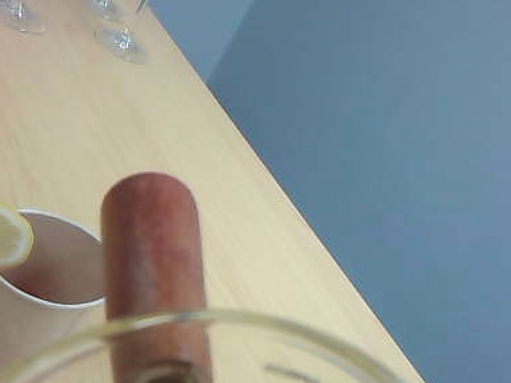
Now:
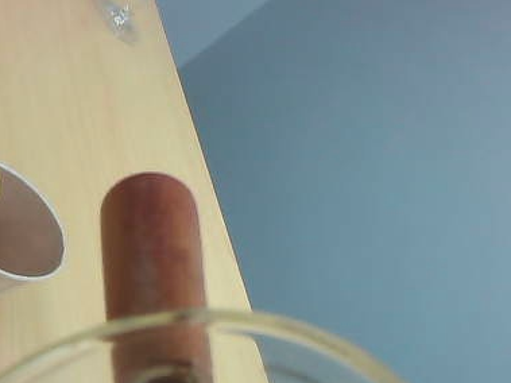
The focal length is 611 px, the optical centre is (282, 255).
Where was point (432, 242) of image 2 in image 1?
out of view
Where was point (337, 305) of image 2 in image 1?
[439, 239]
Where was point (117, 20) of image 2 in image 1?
[123, 45]
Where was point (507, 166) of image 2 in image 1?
out of view
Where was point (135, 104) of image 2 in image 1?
[163, 116]
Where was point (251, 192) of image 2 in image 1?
[318, 161]
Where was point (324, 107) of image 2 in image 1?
[359, 51]
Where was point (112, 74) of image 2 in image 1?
[133, 97]
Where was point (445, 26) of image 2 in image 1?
out of view
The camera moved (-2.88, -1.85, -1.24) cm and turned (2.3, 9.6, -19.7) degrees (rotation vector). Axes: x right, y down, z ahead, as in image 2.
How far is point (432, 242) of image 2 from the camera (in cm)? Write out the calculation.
Same point in image 1: out of view, so can't triangulate
Estimated depth ≈ 167.8 cm
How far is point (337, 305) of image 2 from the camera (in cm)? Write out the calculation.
Same point in image 1: (439, 239)
Lens distortion: small
Corrected for the turn = (439, 239) rotated by (-2.3, -9.6, 19.7) degrees = (328, 298)
Shift in x = 328 - 337 = -9 px, too small to triangulate
Estimated depth ≈ 176.4 cm
